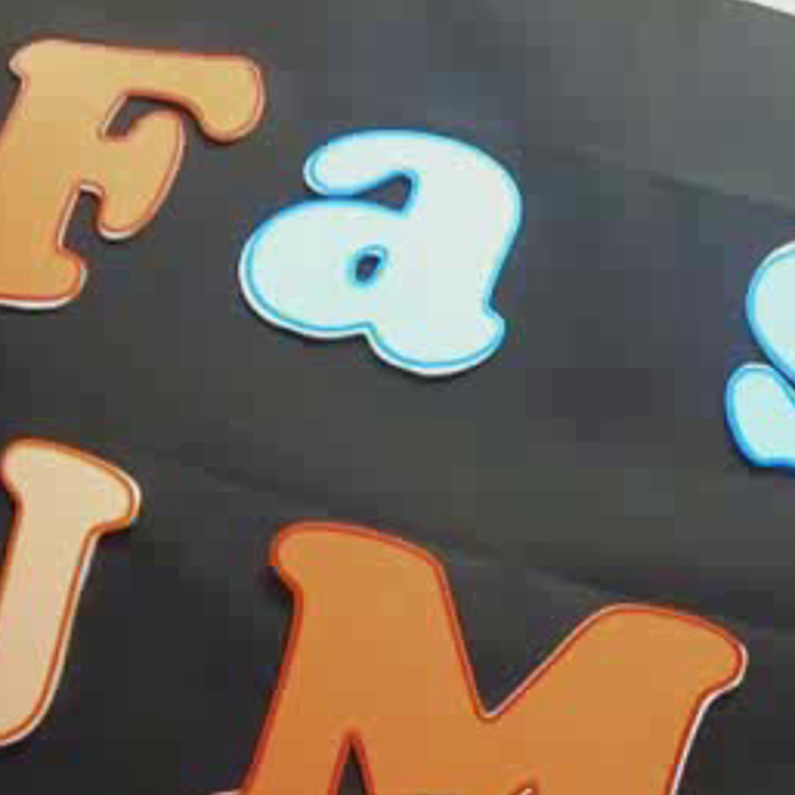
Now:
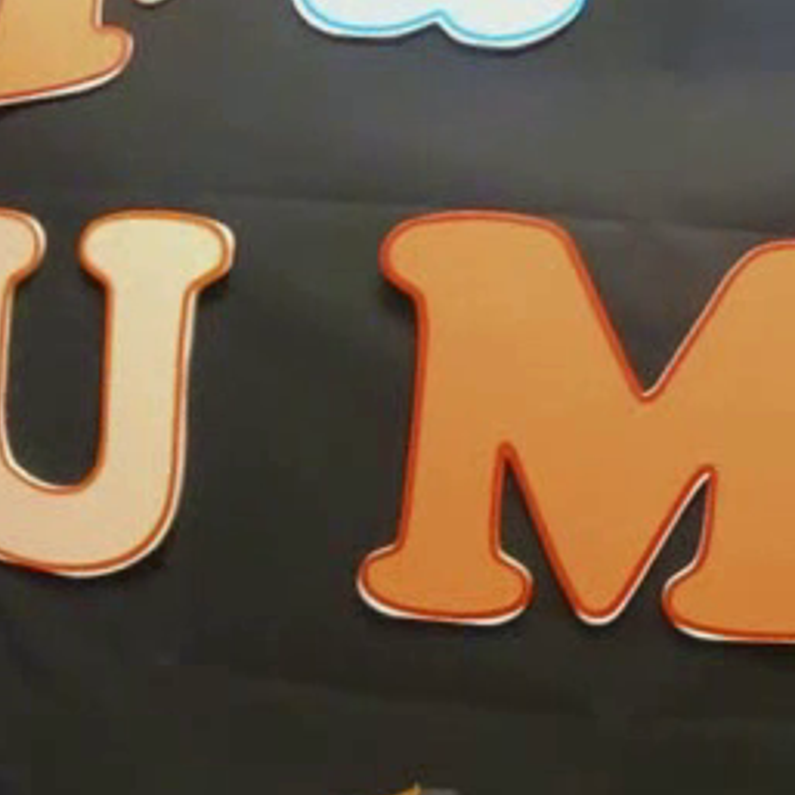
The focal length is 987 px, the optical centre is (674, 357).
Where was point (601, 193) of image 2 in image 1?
[481, 529]
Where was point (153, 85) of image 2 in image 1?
[97, 320]
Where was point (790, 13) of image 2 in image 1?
[686, 386]
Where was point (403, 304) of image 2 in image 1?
[283, 595]
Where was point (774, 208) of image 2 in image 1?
[635, 569]
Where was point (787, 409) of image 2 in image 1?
[611, 749]
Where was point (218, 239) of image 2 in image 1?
[126, 493]
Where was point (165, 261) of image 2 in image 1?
[74, 499]
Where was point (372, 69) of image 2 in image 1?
[297, 362]
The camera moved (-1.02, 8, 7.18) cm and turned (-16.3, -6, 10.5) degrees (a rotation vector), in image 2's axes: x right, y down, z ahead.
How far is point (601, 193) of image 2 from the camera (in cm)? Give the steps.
In image 1: (481, 529)
Lens distortion: too large to triangulate
Depth ≈ 66.8 cm
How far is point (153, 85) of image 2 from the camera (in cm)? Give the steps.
In image 1: (97, 320)
Lens distortion: too large to triangulate
Depth ≈ 65.5 cm
